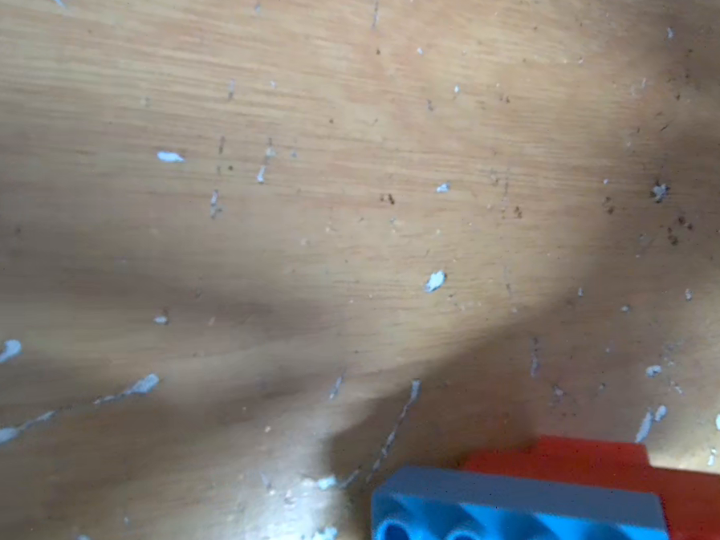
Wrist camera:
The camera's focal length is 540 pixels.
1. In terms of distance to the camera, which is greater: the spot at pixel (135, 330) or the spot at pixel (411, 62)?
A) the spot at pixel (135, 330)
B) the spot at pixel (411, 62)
B)
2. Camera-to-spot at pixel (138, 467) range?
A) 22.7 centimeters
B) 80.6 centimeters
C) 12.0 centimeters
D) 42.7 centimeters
C)
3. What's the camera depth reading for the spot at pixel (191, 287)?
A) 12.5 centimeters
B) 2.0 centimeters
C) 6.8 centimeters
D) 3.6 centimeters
A)
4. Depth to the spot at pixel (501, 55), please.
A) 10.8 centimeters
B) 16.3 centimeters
B)
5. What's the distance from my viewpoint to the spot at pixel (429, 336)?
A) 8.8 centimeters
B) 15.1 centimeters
B)
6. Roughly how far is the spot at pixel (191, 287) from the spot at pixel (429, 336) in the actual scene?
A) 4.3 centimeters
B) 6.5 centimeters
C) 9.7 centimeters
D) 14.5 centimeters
B)
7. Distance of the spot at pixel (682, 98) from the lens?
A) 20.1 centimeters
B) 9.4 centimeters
A)
